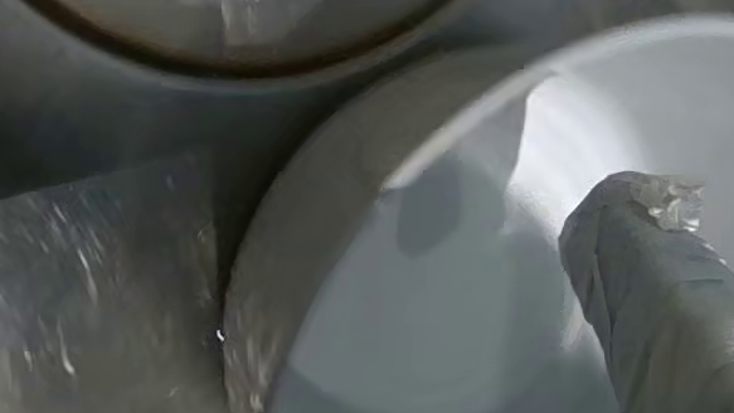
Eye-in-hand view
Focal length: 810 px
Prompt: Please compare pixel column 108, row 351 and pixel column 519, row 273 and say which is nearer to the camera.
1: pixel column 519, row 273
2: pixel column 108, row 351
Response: 2

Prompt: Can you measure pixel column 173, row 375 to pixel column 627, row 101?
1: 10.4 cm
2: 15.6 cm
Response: 1

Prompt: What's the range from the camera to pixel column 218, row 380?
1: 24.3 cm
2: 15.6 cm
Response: 2

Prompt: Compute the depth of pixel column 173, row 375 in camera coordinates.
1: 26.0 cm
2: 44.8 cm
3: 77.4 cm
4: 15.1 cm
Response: 4

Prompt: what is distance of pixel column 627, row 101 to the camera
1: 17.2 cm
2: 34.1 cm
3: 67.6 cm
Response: 1

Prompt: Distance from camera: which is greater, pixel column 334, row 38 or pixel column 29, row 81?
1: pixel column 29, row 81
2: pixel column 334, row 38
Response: 2

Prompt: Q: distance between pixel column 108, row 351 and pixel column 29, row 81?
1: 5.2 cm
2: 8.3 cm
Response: 1

